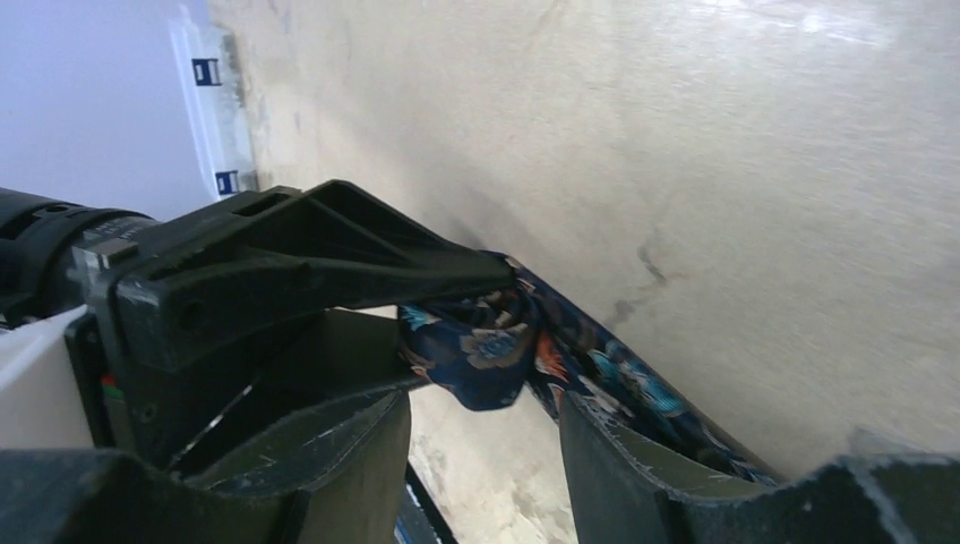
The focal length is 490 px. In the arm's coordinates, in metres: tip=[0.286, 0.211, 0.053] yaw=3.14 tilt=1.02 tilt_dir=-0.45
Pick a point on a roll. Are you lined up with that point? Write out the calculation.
Roll: pixel (487, 354)
Going straight down, the gripper lands at: (582, 358)
Offset right in the image: about -0.019 m
Offset up in the image: about 0.001 m
Image right, in the arm's axes = (cos(yaw), sin(yaw)) = (cos(3.14), sin(3.14)) = (-1.000, 0.002)
Image up, in the arm's axes = (-sin(yaw), cos(yaw)) = (-0.002, -1.000)
Move = offset right * image right + offset up * image up = -0.019 * (-1.000, 0.002) + 0.001 * (-0.002, -1.000) = (0.019, -0.001) m
Goal = tip + move = (0.286, 0.211) + (0.019, -0.001) = (0.305, 0.210) m
Distance to move = sqrt(0.019^2 + (-0.001)^2) = 0.019 m
Lined up (within 0.02 m)? 0.019 < 0.02, so yes
